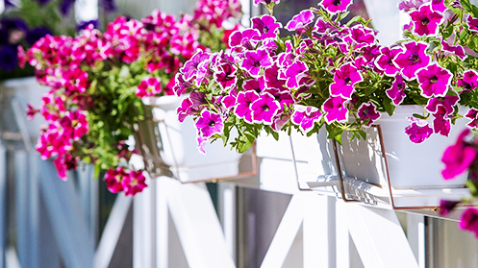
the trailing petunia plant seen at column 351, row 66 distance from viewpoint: 1.01 m.
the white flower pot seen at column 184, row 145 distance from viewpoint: 1.46 m.
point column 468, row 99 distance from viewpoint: 1.04 m.
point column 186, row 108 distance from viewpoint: 1.14 m.
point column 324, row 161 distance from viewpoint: 1.19 m.
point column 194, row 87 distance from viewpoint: 1.16 m.
